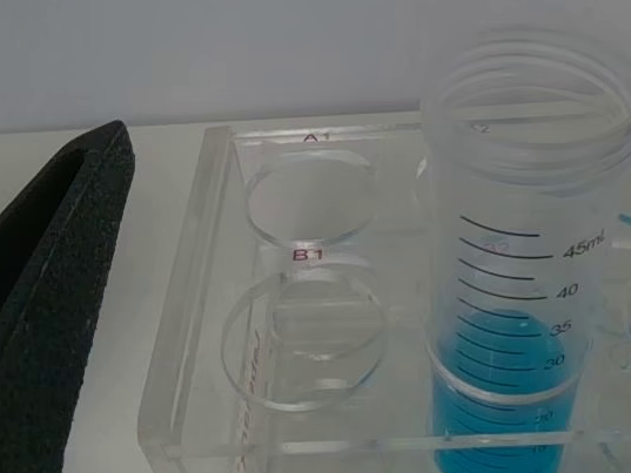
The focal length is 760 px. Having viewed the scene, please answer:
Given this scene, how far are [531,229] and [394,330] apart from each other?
0.385 feet

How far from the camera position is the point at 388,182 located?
0.25 meters

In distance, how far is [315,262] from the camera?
9.11 inches

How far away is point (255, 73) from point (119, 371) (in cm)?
11.8

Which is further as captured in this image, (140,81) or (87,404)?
(140,81)

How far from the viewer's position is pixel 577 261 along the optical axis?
10.5cm

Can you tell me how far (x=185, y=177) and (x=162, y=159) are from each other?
1.5cm

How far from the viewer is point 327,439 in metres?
0.20

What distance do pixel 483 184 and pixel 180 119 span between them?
0.23m

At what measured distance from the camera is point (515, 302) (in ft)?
0.36

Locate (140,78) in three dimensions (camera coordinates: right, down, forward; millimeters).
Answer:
(-67, -62, 293)

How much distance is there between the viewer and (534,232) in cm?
10.0

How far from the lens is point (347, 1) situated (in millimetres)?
262

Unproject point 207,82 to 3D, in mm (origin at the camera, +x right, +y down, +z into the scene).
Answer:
(-41, -60, 292)

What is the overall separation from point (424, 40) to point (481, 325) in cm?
17.7

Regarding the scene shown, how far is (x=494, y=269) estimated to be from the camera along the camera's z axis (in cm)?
10.7

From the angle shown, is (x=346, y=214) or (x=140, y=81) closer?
(x=346, y=214)

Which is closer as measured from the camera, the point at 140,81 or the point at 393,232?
the point at 393,232

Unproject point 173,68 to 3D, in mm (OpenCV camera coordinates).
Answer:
(-54, -64, 289)

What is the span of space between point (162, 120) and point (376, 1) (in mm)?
103

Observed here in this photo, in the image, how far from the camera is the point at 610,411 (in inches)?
7.35
